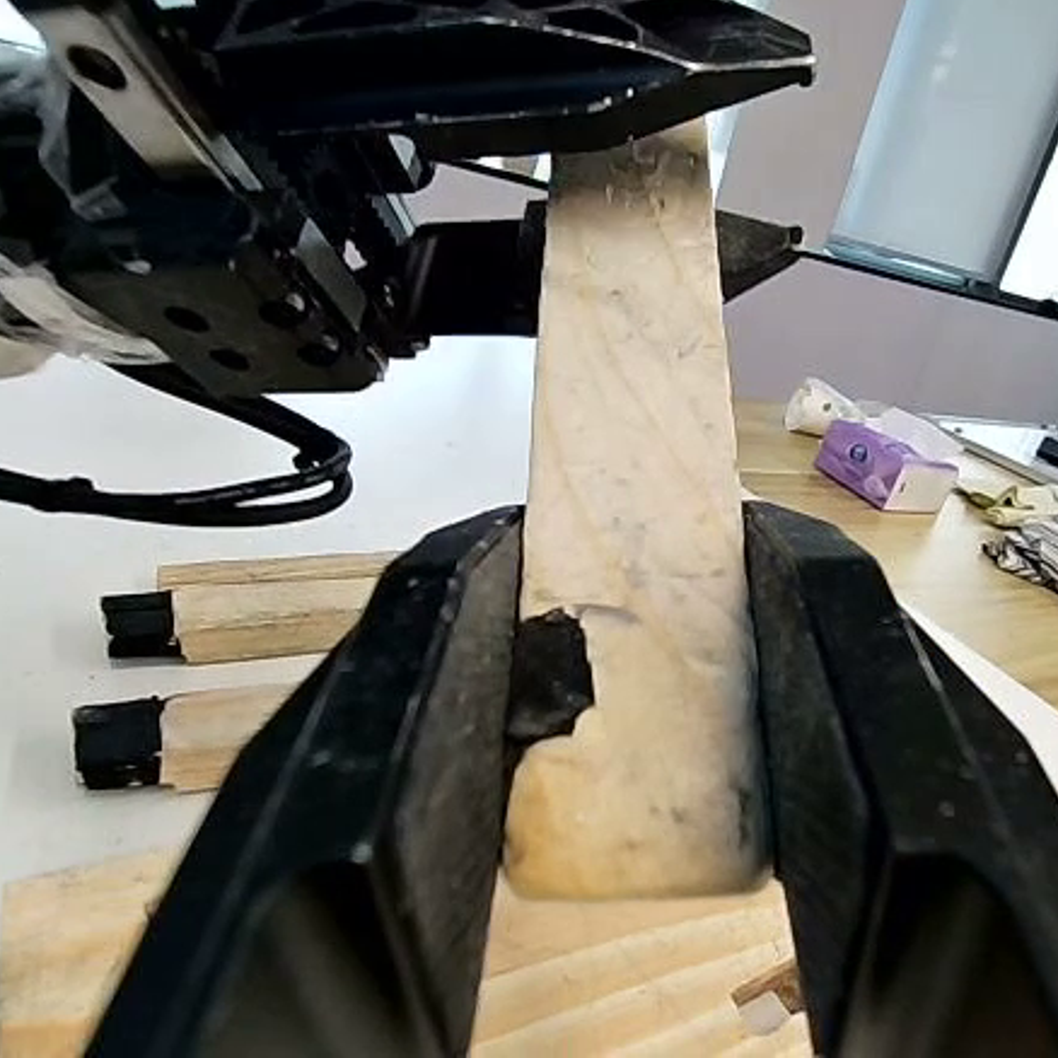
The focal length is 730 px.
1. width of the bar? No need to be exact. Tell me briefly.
About 28 millimetres, judging by the image.
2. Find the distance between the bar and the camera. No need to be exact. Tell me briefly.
Somewhere near 102 millimetres.
